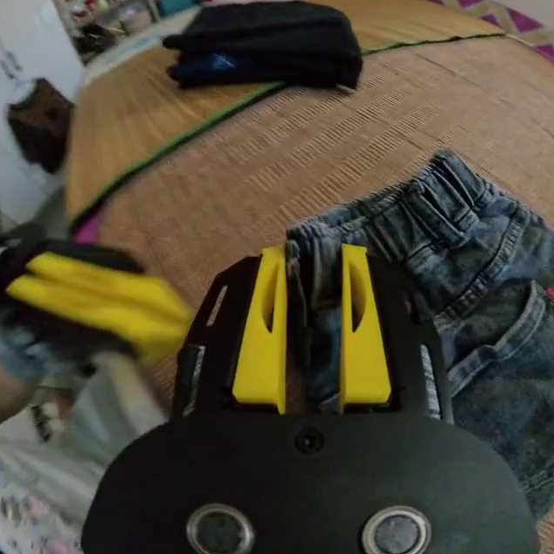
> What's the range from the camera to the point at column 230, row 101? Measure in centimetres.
Its depth is about 44.1 centimetres.
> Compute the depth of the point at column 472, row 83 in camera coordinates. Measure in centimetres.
About 37.9 centimetres.
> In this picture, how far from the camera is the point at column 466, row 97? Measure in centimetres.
Roughly 35.6 centimetres.
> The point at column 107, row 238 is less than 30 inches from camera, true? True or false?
True
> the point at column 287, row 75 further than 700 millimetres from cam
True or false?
False
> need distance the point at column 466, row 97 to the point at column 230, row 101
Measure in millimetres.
The distance is about 534 millimetres.
